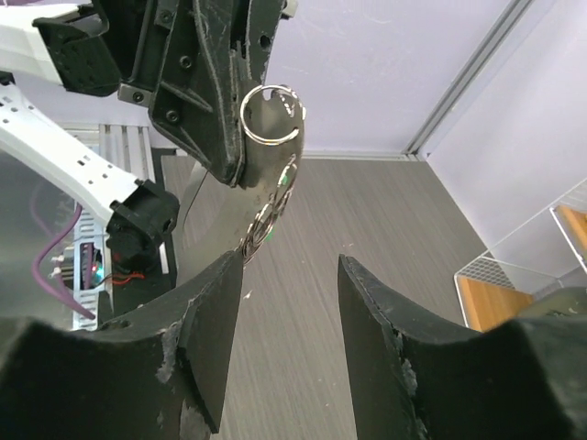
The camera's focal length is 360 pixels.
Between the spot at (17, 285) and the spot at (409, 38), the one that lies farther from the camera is the spot at (409, 38).
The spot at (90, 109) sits 66.5 cm from the camera.
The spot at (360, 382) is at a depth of 9.9 cm.
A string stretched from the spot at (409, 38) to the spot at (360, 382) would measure 81.1 cm.
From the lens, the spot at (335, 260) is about 67.2 cm away.
